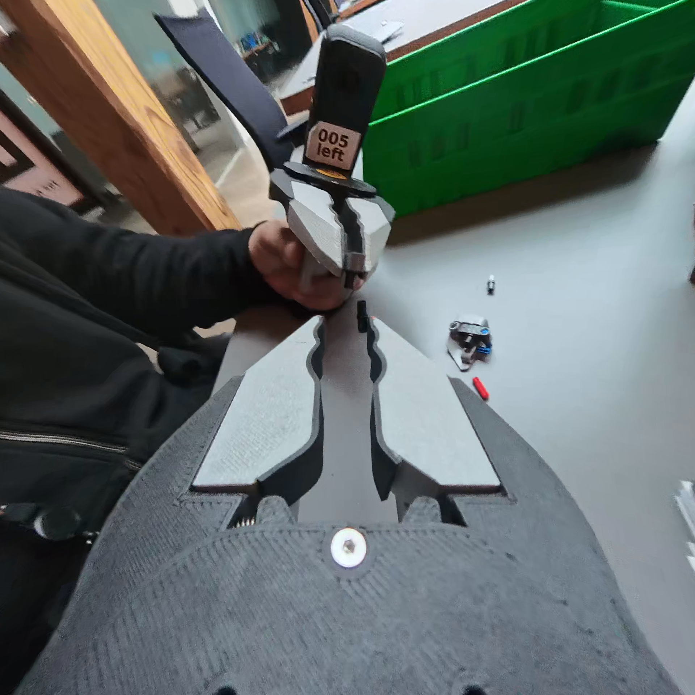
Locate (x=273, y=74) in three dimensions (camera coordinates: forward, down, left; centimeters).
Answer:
(463.5, -434.1, 117.1)

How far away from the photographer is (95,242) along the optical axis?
0.32 m

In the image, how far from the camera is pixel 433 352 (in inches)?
8.84

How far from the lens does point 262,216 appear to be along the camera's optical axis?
7.652 ft

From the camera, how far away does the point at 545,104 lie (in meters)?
0.25

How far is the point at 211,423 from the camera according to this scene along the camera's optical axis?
7.8 cm

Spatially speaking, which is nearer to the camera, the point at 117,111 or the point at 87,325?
the point at 87,325

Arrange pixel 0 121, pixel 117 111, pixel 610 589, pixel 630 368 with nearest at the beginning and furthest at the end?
1. pixel 610 589
2. pixel 630 368
3. pixel 0 121
4. pixel 117 111

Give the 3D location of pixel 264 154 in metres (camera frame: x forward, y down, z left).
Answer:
(1.043, -0.690, 0.299)

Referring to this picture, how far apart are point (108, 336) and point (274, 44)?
6462mm

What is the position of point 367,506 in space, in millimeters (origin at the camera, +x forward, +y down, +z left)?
(175, 96, -12)

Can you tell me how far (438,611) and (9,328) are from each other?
36.9cm

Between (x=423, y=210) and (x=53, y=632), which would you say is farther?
(x=423, y=210)

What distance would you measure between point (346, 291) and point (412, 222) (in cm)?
14.8

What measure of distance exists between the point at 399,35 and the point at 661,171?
636 mm

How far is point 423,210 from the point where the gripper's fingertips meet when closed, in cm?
25.8

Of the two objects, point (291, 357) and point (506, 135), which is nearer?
point (291, 357)

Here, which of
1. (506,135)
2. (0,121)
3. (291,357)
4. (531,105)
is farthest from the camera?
(0,121)

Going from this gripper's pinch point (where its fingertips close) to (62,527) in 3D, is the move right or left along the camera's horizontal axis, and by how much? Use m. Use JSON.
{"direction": "left", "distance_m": 0.221}

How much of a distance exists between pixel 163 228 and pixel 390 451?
106.0 cm

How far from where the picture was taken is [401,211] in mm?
344

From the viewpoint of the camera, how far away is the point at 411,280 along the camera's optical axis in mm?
281

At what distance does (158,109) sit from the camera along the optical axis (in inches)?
30.26

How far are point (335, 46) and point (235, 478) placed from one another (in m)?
0.25

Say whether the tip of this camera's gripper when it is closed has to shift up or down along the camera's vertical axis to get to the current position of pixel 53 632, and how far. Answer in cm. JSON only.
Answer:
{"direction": "down", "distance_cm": 23.2}

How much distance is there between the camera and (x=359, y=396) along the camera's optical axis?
0.731 ft

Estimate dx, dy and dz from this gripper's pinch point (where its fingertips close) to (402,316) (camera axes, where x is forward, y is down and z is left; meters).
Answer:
(0.104, -0.014, -0.049)
